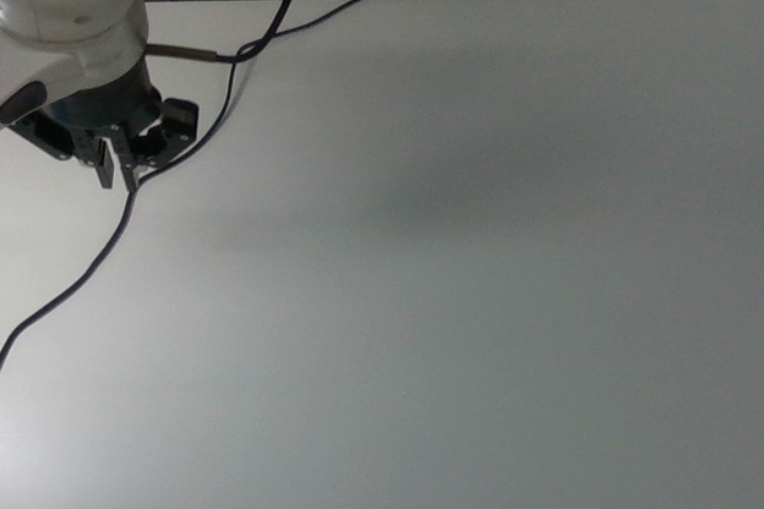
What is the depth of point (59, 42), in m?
0.597
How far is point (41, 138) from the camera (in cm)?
75.3
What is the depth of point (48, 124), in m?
0.756
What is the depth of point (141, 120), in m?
0.730
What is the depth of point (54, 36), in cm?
59.1
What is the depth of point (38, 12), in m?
0.579
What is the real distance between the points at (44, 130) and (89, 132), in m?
0.033
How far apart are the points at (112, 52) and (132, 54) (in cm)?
2.2
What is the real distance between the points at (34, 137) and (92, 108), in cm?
10.2
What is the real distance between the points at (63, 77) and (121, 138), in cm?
12.3
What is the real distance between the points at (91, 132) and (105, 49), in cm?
13.8
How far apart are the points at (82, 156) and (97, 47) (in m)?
0.177
